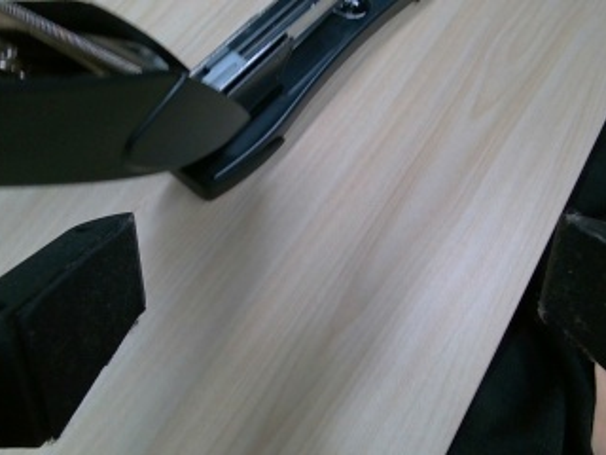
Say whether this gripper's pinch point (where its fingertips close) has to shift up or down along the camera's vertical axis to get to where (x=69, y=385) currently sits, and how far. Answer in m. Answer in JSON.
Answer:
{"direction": "down", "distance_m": 0.024}

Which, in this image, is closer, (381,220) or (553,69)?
(381,220)

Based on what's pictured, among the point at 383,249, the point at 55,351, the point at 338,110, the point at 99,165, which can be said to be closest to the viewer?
the point at 55,351

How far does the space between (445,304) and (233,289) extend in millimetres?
100

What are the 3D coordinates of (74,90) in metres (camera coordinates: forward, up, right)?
(0.101, 0.034, -0.056)

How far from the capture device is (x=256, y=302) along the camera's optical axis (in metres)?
0.190

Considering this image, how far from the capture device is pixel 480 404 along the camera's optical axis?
0.605ft

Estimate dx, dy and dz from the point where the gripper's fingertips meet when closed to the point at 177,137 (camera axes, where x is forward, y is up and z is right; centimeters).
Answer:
(3.2, 3.3, -5.6)

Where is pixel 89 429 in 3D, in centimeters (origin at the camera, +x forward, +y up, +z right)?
(17.1, -8.3, -8.8)

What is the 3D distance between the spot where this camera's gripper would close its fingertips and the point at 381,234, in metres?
0.095

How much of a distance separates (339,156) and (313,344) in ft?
0.315

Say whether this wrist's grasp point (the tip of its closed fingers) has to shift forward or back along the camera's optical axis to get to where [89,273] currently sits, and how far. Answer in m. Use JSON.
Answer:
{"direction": "back", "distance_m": 0.038}

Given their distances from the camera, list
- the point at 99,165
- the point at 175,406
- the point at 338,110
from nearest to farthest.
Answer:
the point at 99,165 < the point at 175,406 < the point at 338,110

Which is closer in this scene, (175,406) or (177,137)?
(177,137)

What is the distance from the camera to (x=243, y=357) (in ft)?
0.598

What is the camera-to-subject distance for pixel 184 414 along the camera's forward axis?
0.174 metres

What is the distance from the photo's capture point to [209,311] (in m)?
0.188

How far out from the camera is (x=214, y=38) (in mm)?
238

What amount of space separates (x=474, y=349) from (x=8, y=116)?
191mm

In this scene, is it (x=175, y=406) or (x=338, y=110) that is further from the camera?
(x=338, y=110)

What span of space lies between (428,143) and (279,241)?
3.84 inches

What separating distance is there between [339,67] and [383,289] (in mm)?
128

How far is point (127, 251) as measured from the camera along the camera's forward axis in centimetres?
8.6

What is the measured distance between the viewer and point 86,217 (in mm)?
201

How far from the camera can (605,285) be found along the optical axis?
2.98 inches

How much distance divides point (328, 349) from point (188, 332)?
63mm

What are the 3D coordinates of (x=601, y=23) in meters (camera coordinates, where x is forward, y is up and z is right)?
(0.253, 0.129, 0.189)
